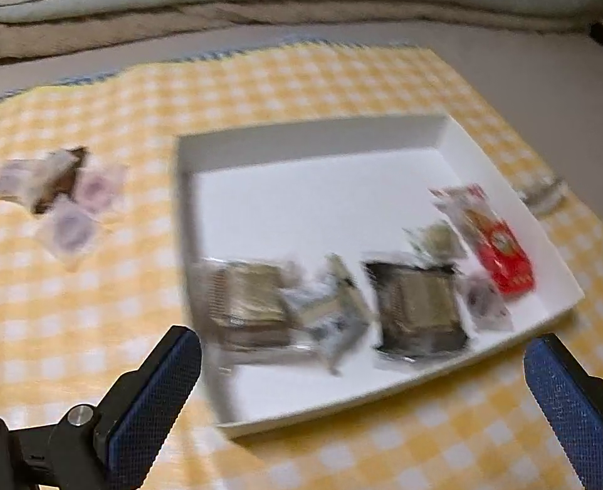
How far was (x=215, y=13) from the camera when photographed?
699 mm

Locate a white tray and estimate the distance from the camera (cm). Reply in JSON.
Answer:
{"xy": [312, 135], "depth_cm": 43.2}

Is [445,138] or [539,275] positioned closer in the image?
[539,275]

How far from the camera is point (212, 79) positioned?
56.2cm

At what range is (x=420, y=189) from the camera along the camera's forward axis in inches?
17.95

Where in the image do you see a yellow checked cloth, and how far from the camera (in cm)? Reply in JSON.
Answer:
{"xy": [46, 316], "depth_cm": 32.9}

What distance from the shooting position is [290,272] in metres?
0.379

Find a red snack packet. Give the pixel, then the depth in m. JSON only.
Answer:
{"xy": [506, 253], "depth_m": 0.366}

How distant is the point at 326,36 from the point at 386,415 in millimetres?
703

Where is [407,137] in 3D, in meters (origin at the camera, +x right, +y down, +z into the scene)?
(0.125, -0.128, 0.460)

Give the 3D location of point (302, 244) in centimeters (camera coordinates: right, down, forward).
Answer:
(0.1, 0.0, 39.9)

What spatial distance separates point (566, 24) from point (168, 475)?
1465mm

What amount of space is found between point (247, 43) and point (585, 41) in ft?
3.787

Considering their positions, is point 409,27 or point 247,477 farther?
point 409,27

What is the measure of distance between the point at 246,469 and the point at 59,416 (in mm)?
165

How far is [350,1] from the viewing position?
75.2cm

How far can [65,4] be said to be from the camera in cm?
59.1

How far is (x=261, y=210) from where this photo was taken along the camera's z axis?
16.58 inches

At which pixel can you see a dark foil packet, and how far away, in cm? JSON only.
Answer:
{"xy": [417, 307], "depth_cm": 32.9}

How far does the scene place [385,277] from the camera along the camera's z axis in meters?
0.357

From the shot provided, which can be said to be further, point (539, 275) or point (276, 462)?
point (539, 275)
